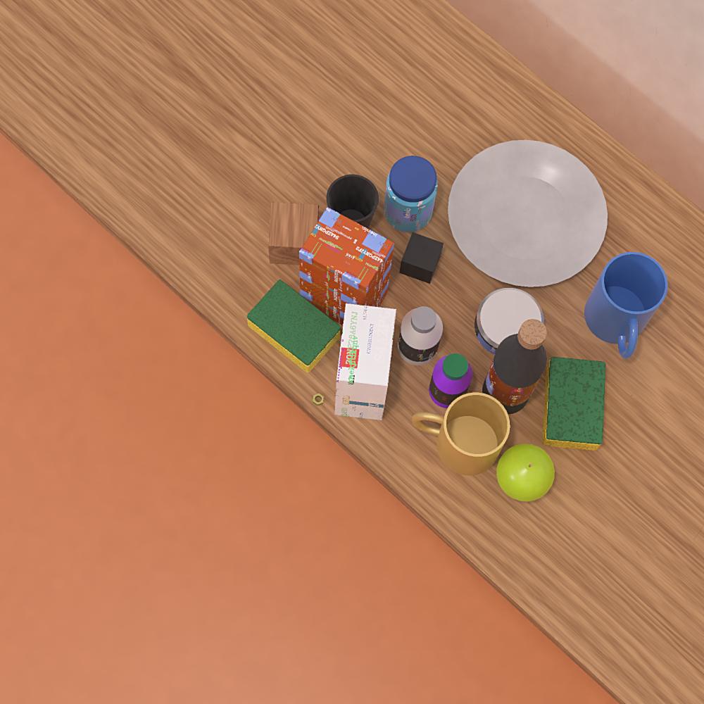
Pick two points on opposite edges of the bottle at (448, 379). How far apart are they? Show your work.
Real size: about 4.6 cm
Opposite edges: (432, 375), (469, 386)
Size in the image = sqrt((469 - 432)^2 + (386 - 375)^2) = 39 px
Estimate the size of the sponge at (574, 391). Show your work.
Real size: about 11.1 cm
Opposite edges: (572, 447), (576, 359)
Size in the image = sqrt((576 - 572)^2 + (447 - 359)^2) = 88 px
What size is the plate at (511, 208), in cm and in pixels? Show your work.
Real size: about 20.6 cm
Opposite edges: (451, 192), (604, 233)
Size in the image = sqrt((604 - 451)^2 + (233 - 192)^2) = 158 px
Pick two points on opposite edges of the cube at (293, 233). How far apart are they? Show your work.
Real size: about 7.9 cm
Opposite edges: (291, 264), (295, 203)
Size in the image = sqrt((295 - 291)^2 + (264 - 203)^2) = 61 px
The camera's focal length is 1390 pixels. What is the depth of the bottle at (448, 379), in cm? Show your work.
Depth = focal length * real size / size in the image = 1390 * 4.6 / 39 = 163.9 cm
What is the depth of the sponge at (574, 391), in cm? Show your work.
Depth = focal length * real size / size in the image = 1390 * 11.1 / 88 = 175.3 cm
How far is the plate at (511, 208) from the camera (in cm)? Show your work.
Depth = focal length * real size / size in the image = 1390 * 20.6 / 158 = 181.2 cm
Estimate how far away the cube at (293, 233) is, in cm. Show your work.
Depth = focal length * real size / size in the image = 1390 * 7.9 / 61 = 180.0 cm
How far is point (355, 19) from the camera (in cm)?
191.0
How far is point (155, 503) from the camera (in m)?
2.57
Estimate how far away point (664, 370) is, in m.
1.76
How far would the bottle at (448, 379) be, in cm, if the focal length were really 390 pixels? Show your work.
Depth = focal length * real size / size in the image = 390 * 4.6 / 39 = 46.0 cm
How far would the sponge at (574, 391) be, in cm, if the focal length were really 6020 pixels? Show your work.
Depth = focal length * real size / size in the image = 6020 * 11.1 / 88 = 759.3 cm
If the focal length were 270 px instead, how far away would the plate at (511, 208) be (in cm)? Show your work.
Depth = focal length * real size / size in the image = 270 * 20.6 / 158 = 35.2 cm
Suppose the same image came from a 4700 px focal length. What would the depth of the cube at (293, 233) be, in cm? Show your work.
Depth = focal length * real size / size in the image = 4700 * 7.9 / 61 = 608.7 cm
